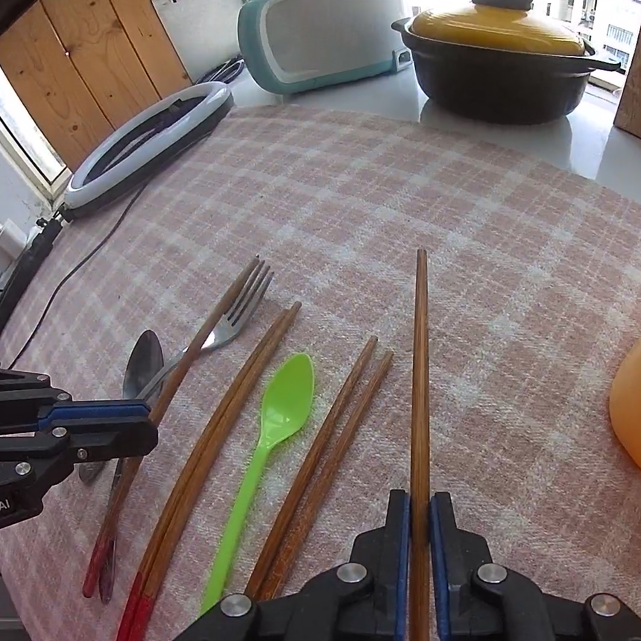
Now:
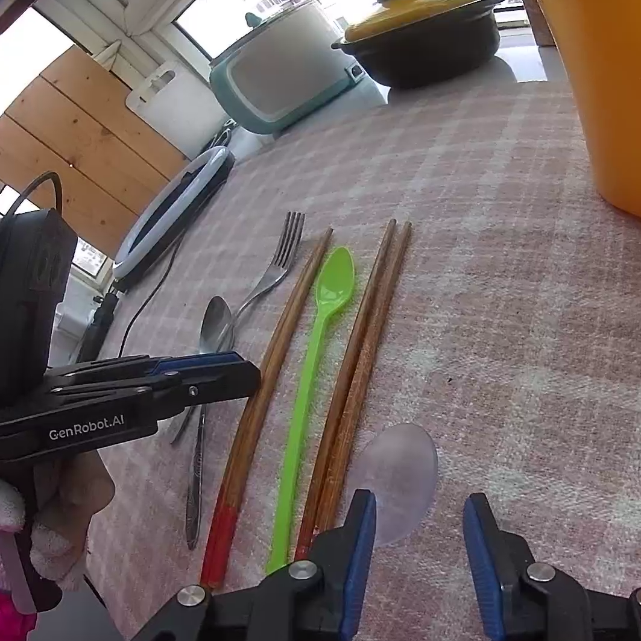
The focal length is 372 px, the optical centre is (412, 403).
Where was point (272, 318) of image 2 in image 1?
[208, 395]
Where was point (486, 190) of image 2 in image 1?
[493, 343]
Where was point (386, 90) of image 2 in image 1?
[425, 100]
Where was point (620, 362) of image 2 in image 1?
hidden
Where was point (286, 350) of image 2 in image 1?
[217, 453]
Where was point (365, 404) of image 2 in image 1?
[295, 564]
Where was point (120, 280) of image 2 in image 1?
[69, 210]
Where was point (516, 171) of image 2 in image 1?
[535, 330]
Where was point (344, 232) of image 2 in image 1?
[314, 315]
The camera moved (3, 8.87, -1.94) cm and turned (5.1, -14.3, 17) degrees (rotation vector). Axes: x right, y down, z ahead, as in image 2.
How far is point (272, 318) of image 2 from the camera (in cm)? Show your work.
Same point in image 1: (208, 395)
Lens distortion: too large to triangulate
Depth by eye ≈ 21.3 cm
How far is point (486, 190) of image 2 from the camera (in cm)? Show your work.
Same point in image 1: (493, 343)
Lens distortion: too large to triangulate
Depth by eye ≈ 17.8 cm
